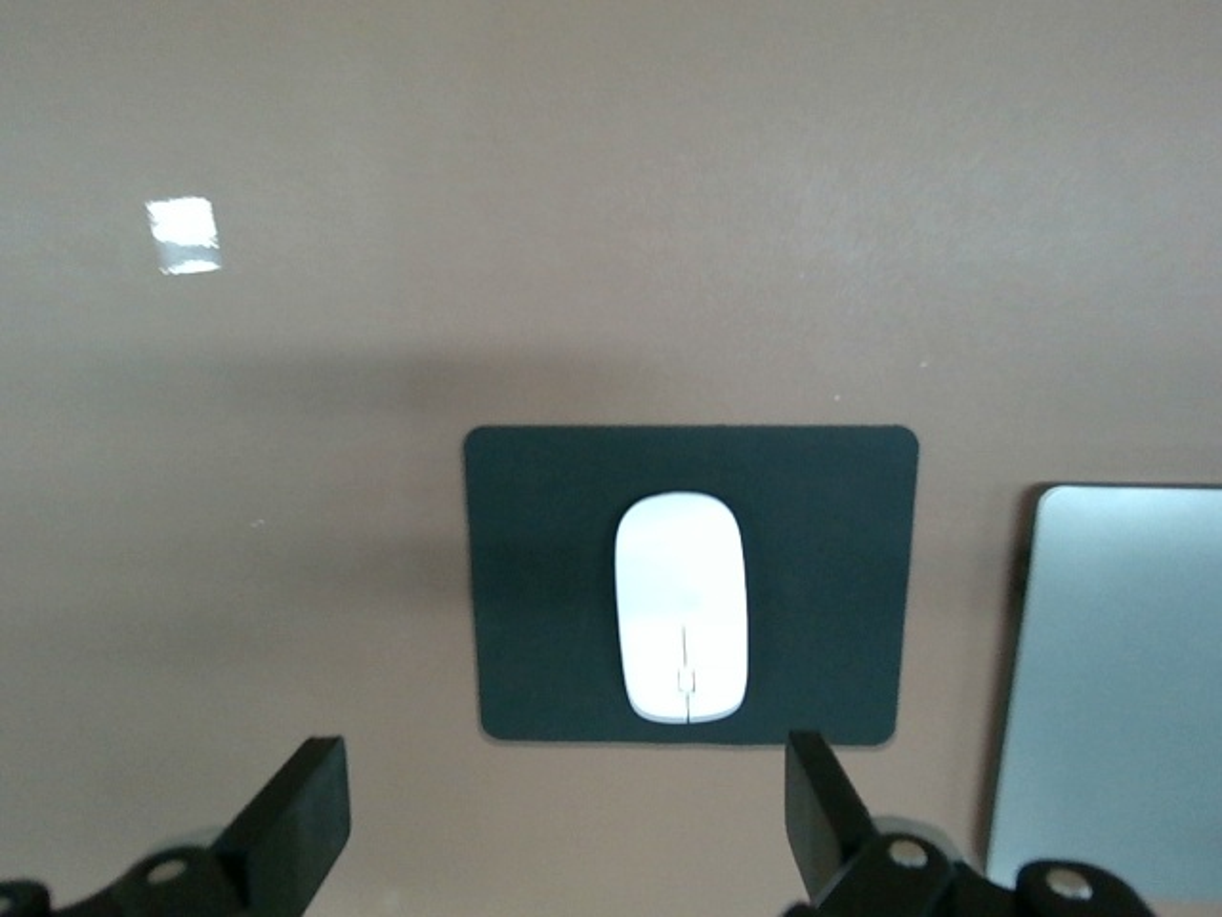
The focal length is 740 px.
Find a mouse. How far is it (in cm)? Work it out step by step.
Pixel: (680, 574)
Opposite edges: (681, 491), (681, 723)
Apparent size = 723 - 491 = 232 px
Real size ~ 11.2 cm
Depth = focal length * real size / apparent size = 740 * 11.2 / 232 = 35.7 cm
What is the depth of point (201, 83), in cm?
31.1
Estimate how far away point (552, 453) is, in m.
0.34
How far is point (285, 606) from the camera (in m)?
0.36
